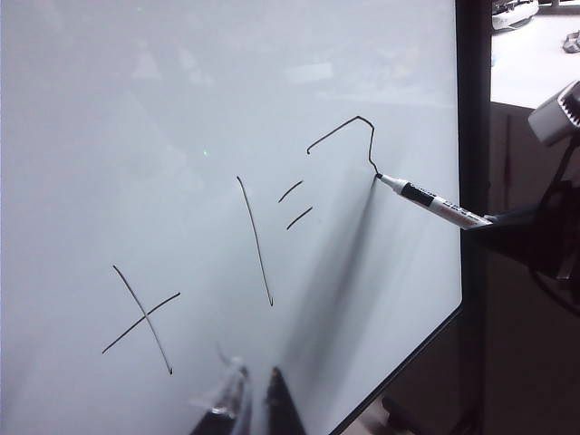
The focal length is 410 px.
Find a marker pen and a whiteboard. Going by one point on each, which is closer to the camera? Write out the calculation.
Marker pen: at (466, 219), depth ≈ 34.4 cm
Whiteboard: at (140, 104), depth ≈ 23.9 cm
Compare the depths: 23.9 < 34.4
Closer to the camera: whiteboard
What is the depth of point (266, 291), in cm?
35.0
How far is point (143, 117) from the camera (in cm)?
24.3
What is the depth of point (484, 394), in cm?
76.9
